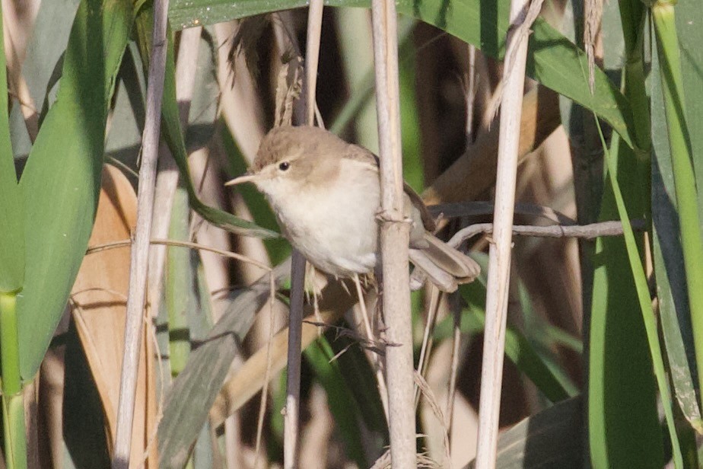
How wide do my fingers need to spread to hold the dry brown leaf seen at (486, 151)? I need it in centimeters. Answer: 2.2
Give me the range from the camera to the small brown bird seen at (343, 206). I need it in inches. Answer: 21.1
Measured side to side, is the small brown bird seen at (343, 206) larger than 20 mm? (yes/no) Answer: Yes.
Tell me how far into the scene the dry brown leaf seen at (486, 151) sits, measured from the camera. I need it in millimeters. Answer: 609
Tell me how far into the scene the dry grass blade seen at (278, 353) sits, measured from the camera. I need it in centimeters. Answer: 61.4
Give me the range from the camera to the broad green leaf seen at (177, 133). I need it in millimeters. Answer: 485
